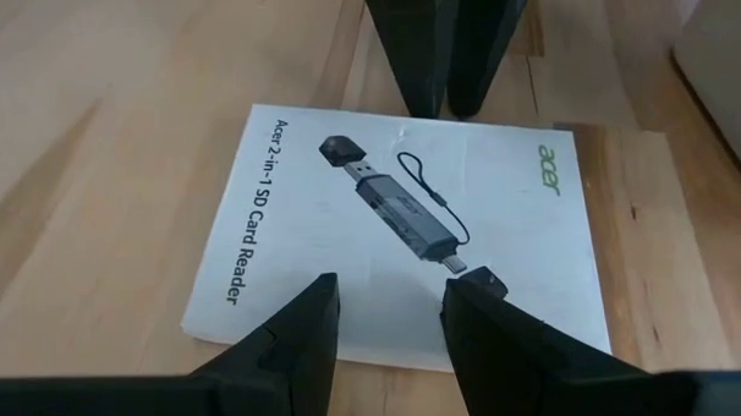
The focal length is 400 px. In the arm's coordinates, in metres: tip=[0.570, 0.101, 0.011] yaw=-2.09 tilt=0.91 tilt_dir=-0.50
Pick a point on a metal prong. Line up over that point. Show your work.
Metal prong: pixel (451, 262)
Spot straight below the gripper: (395, 289)
Offset right in the picture ≈ 0.014 m
Offset up in the picture ≈ 0.003 m
Picture right, in the arm's axes = (cos(yaw), sin(yaw)) = (cos(-2.09), sin(-2.09)) = (-0.496, -0.868)
Picture up, in the arm's axes = (-sin(yaw), cos(yaw)) = (0.868, -0.496)
Move = offset right · picture right + offset up · picture up = 0.014 · (-0.496, -0.868) + 0.003 · (0.868, -0.496) = (-0.004, -0.014) m
Target = tip + move = (0.570, 0.101) + (-0.004, -0.014) = (0.566, 0.087) m
Distance to move = √((-0.004)² + (-0.014)²) = 0.015 m
Already lined up (within 0.02 m)? 0.015 < 0.02, so yes
